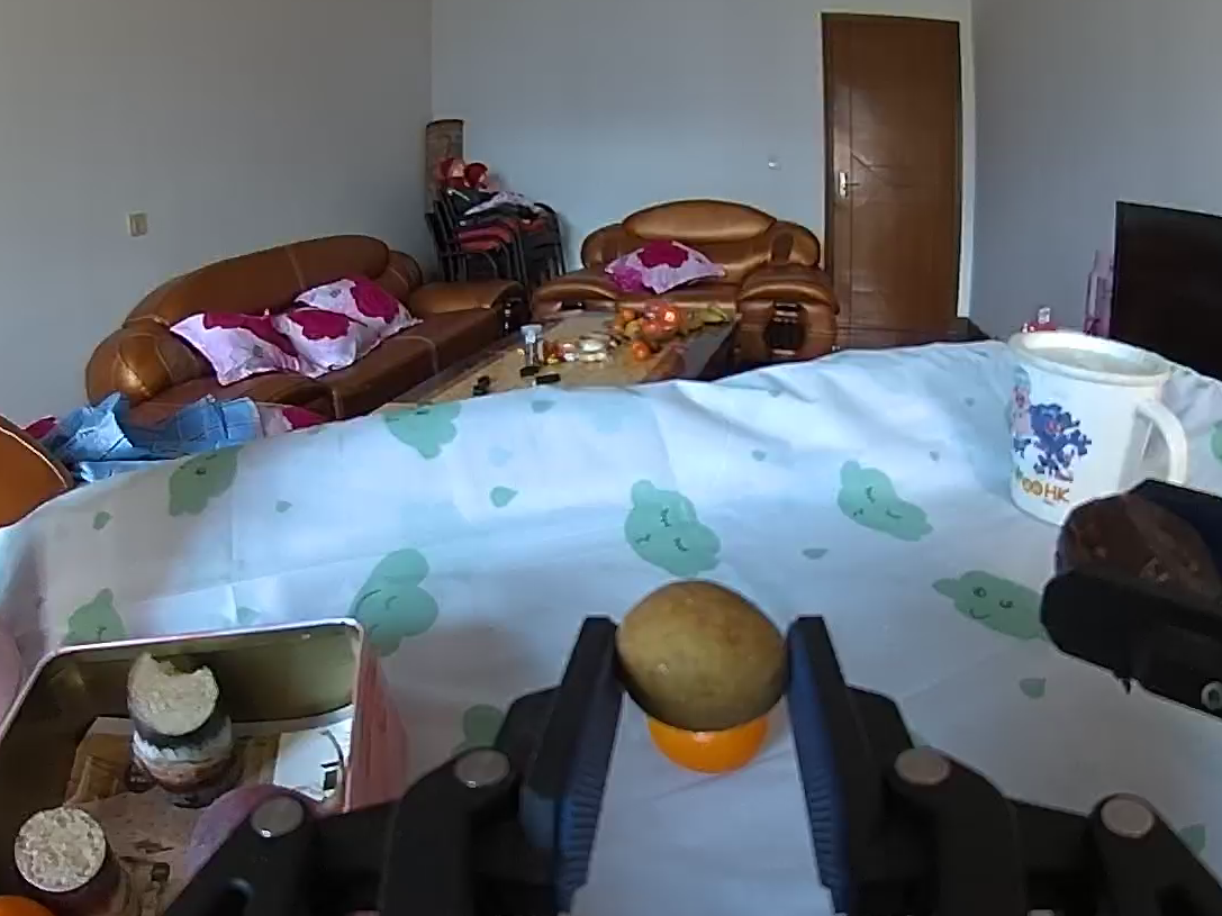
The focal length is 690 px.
The yellowish round fruit at (700, 658) measures 3 centimetres across.
Along the camera's viewing axis, the yellowish round fruit at (700, 658) is 10 centimetres out.
